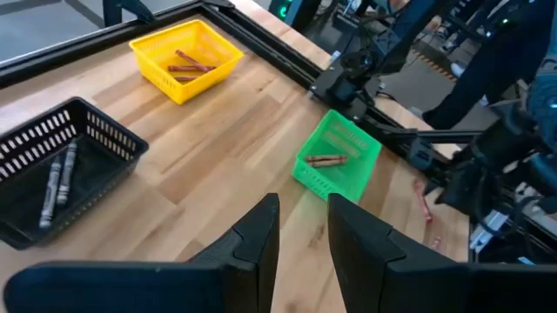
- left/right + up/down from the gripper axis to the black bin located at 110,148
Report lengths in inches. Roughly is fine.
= left: 9, then down: 2
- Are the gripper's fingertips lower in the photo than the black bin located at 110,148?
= yes
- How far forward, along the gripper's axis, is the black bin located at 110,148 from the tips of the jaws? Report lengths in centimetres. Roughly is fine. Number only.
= 25
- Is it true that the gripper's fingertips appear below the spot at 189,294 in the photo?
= no
